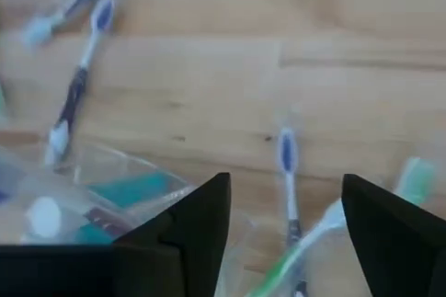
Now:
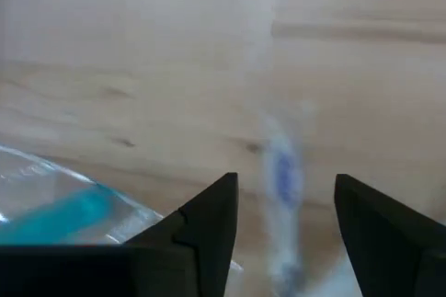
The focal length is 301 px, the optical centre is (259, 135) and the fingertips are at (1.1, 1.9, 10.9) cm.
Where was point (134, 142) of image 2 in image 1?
[186, 137]
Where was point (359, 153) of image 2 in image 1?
[337, 138]
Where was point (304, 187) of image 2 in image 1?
[303, 164]
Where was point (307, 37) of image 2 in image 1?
[301, 66]
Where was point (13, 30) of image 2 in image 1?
[110, 67]
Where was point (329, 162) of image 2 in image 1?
[319, 145]
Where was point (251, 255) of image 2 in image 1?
[266, 214]
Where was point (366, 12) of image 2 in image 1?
[339, 49]
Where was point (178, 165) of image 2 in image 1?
[215, 153]
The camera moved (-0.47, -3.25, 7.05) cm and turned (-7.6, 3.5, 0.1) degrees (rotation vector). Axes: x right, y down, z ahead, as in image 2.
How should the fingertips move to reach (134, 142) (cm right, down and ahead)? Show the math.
Match in image 1: (186, 137)
Lens distortion: small
Corrected for the turn = (186, 137) rotated by (7.6, -3.5, -0.1) degrees = (165, 97)
Parallax in y = 97 − 142 = -45 px
Pixels from centre = 97 − 135 = -38 px
Depth = (focal length × move down − pixels from centre × move ahead) / parallax = (301 × (-3.25) − (-38) × 7.05) / (-45) = (-978.25 − (-267.9)) / (-45) = -710.35 / (-45) = 15.8 cm
Right of the camera = (x − centre x) × depth / focal length = (134 − 259) × 15.8 / 301 = -6.6 cm
Down from the camera = (y − centre y) × depth / focal length = (142 − 135) × 15.8 / 301 = 0.4 cm
From the fingertips = (right, down, depth) − fingertips = (-6.6, 0.4, 15.8) − (1.1, 1.9, 10.9) = (-7.7, -1.5, 4.9) cm
Between the fingers? no
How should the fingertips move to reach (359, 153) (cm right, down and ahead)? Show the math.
Match in image 1: (337, 138)
Lens distortion: small
Corrected for the turn = (337, 138) rotated by (7.6, -3.5, -0.1) degrees = (318, 98)
Parallax in y = 98 − 153 = -55 px
Pixels from centre = 98 − 135 = -37 px
Depth = (focal length × move down − pixels from centre × move ahead) / parallax = (301 × (-3.25) − (-37) × 7.05) / (-55) = (-978.25 − (-260.85)) / (-55) = -717.4 / (-55) = 13.0 cm
Right of the camera = (x − centre x) × depth / focal length = (359 − 259) × 13.0 / 301 = 4.3 cm
Down from the camera = (y − centre y) × depth / focal length = (153 − 135) × 13.0 / 301 = 0.8 cm
From the fingertips = (right, down, depth) − fingertips = (4.3, 0.8, 13.0) − (1.1, 1.9, 10.9) = (3.2, -1.1, 2.1) cm
Between the fingers? no
